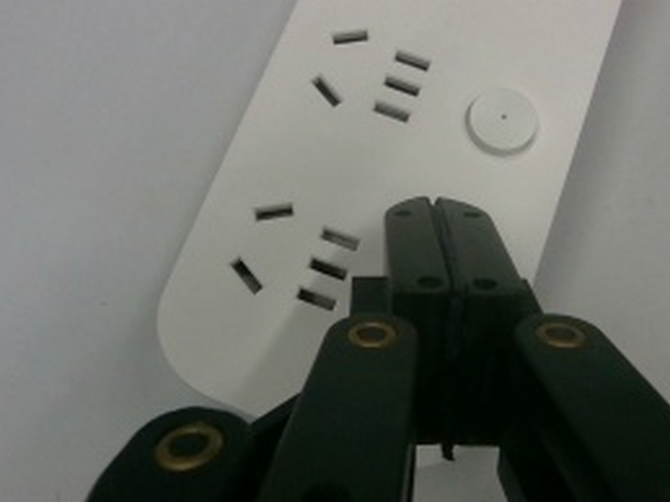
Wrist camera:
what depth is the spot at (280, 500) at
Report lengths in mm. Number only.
51
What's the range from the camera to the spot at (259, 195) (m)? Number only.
0.117
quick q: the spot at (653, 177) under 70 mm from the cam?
No.
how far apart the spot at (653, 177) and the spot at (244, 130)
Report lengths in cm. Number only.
10.6
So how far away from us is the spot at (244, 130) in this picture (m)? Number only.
0.121
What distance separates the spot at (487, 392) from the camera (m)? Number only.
0.081
